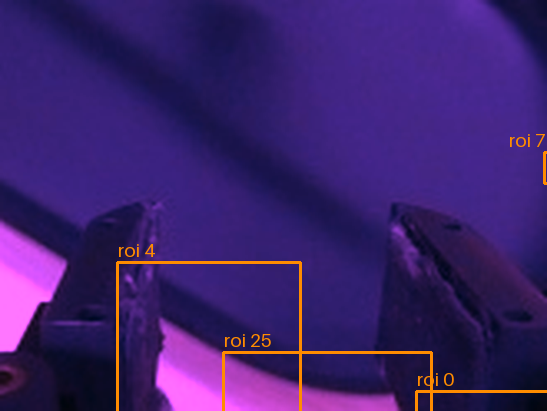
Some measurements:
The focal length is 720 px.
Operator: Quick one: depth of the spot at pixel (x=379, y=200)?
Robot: 233 mm, roughly.
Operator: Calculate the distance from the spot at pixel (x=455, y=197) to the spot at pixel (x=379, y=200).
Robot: I get 24 mm.
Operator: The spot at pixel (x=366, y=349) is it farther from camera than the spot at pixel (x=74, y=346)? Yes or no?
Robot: Yes.
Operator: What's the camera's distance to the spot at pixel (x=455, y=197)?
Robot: Maybe 234 mm.
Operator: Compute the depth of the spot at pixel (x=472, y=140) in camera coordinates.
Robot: Around 236 mm.
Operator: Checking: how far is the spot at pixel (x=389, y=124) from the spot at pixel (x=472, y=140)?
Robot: Looks like 27 mm.
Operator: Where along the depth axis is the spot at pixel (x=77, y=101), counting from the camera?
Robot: Its depth is about 236 mm.
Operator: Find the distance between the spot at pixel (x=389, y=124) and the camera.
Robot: The depth is 236 mm.
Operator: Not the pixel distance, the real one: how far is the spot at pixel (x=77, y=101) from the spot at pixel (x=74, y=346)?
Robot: Around 175 mm.
